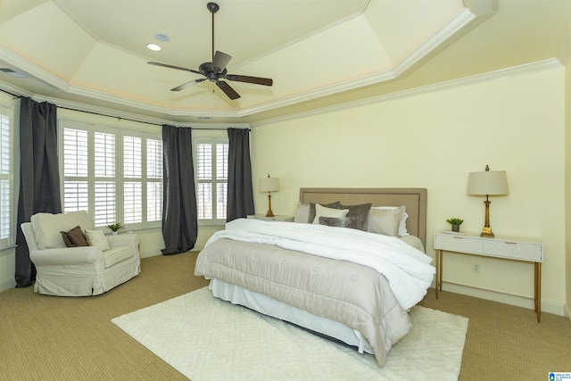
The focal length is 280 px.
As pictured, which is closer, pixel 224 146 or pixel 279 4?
pixel 279 4

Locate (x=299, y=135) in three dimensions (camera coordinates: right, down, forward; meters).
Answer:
(0.27, -1.06, 5.43)

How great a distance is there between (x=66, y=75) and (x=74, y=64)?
8.1 inches

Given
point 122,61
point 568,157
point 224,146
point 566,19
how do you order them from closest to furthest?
1. point 566,19
2. point 568,157
3. point 122,61
4. point 224,146

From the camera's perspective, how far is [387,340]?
220 centimetres

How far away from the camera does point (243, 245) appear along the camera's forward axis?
10.4 feet

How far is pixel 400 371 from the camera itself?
2.09m

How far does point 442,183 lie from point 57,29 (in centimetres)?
512

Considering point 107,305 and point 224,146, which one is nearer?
point 107,305

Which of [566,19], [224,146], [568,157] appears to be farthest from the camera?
[224,146]

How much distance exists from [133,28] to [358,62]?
2.87 m

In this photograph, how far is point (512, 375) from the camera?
207 cm

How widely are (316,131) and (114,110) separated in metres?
3.60

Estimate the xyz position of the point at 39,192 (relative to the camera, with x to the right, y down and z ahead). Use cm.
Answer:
(-357, 3, 411)

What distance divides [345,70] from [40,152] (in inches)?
178

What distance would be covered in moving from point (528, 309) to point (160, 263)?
5329mm

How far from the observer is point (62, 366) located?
2.17 metres

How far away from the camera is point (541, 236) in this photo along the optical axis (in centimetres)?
317

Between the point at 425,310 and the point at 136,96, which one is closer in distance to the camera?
the point at 425,310

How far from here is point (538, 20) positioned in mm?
2410

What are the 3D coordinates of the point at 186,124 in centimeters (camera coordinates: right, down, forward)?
(-211, -140, 599)

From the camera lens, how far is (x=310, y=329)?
2.64m

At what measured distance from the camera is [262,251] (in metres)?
2.94
